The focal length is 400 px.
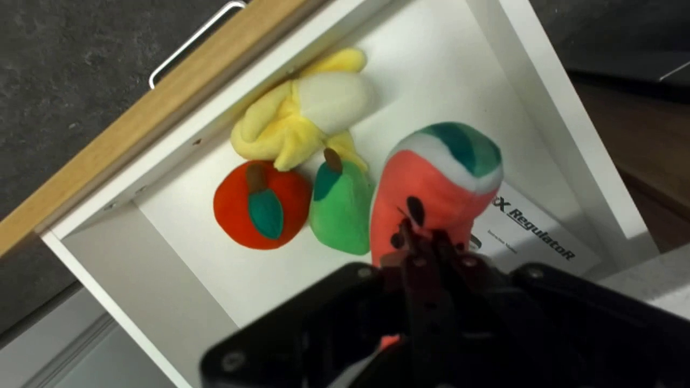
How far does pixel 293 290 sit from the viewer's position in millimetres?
426

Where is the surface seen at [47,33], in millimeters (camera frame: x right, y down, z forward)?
(-860, -469, 1145)

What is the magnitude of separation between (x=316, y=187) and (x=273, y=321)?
0.775 feet

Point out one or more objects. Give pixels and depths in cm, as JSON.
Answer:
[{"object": "red toy fruit", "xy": [290, 207], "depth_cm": 33.2}, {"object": "green toy", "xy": [339, 215], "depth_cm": 32.2}, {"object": "printed manual", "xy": [531, 232], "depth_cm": 35.6}, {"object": "peeled banana toy", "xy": [334, 103], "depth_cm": 29.0}]

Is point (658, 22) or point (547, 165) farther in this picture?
point (658, 22)

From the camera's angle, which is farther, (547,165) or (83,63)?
(83,63)

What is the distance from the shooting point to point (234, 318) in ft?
1.496

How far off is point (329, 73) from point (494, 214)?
19.1 cm

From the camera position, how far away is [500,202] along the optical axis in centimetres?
35.0

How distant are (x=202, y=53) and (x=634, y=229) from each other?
0.930 ft

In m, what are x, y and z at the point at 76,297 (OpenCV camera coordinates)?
(-0.320, 0.122, 0.471)

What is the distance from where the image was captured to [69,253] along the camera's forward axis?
1.128 ft

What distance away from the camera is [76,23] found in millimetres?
1119

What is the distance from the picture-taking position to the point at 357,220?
1.057ft

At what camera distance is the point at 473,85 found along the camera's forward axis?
0.323 metres

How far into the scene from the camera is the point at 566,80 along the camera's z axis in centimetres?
22.5

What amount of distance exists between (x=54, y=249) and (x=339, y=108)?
277 mm

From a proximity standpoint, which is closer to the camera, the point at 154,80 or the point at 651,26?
the point at 154,80
